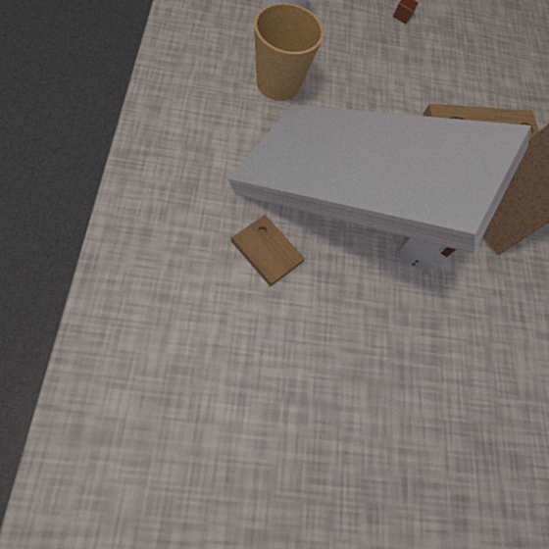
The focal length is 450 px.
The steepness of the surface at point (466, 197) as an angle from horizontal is 31°.
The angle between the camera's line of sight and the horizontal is 67°.
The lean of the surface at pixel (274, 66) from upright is 8°.
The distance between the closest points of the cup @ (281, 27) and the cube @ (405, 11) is 19.2 cm.
